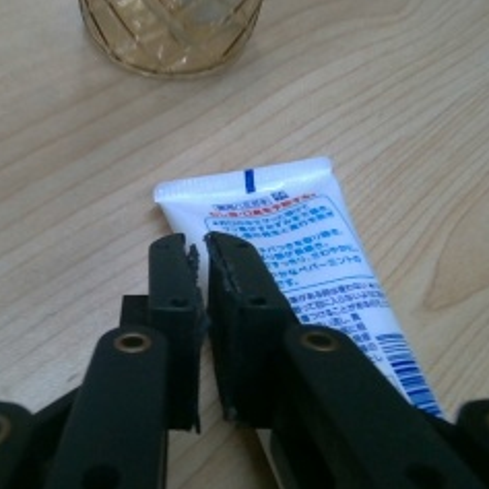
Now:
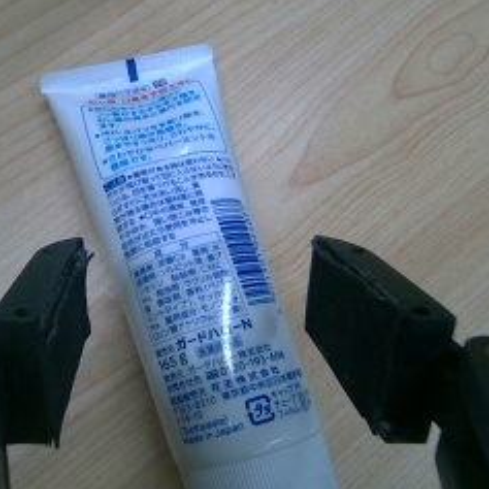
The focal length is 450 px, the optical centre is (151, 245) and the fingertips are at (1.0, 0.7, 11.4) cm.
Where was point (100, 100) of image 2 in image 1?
[220, 212]
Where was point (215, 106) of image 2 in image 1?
[350, 223]
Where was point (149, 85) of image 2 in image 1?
[269, 197]
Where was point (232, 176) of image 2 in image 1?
[387, 305]
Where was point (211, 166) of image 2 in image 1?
[366, 293]
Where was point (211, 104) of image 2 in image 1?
[346, 221]
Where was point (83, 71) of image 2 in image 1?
[200, 181]
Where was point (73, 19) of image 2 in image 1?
[178, 126]
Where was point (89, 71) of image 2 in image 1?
[206, 181]
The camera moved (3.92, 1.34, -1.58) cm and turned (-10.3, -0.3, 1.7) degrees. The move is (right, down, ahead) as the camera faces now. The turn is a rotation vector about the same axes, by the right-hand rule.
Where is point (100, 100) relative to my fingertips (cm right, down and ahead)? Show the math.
Match in image 1: (220, 212)
Lens distortion: small
Without the rotation = (220, 212) rotated by (10.3, 0.3, -1.7) degrees = (222, 126)
Disparity in x = 222 - 100 = 122 px
Pixels from centre = 222 - 151 = 71 px
Depth = (focal length * move right - pixels from centre * move ahead) / disparity = (450 * 3.92 - 71 * (-1.58)) / 122 = (1764 - (-112.18)) / 122 = 1876.18 / 122 = 15.4 cm
Right of the camera = (x - centre x) * depth / focal length = (100 - 151) * 15.4 / 450 = -1.7 cm
Down from the camera = (y - centre y) * depth / focal length = (100 - 245) * 15.4 / 450 = -5.0 cm
From the fingertips = (right, down, depth) - fingertips = (-1.7, -5.0, 15.4) - (1.0, 0.7, 11.4) = (-2.7, -5.7, 4.0) cm
Between the fingers? no
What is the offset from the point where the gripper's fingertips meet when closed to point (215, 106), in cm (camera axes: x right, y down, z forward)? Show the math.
Match in image 1: (350, 223)
Lens distortion: small
Without the rotation = (350, 223) rotated by (10.3, 0.3, -1.7) degrees = (356, 134)
Disparity in x = 356 - 215 = 141 px
Pixels from centre = 356 - 151 = 205 px
Depth = (focal length * move right - pixels from centre * move ahead) / disparity = (450 * 3.92 - 205 * (-1.58)) / 141 = (1764 - (-323.9)) / 141 = 2087.9 / 141 = 14.8 cm
Right of the camera = (x - centre x) * depth / focal length = (215 - 151) * 14.8 / 450 = 2.1 cm
Down from the camera = (y - centre y) * depth / focal length = (106 - 245) * 14.8 / 450 = -4.6 cm
From the fingertips = (right, down, depth) - fingertips = (2.1, -4.6, 14.8) - (1.0, 0.7, 11.4) = (1.1, -5.3, 3.4) cm
Between the fingers? no
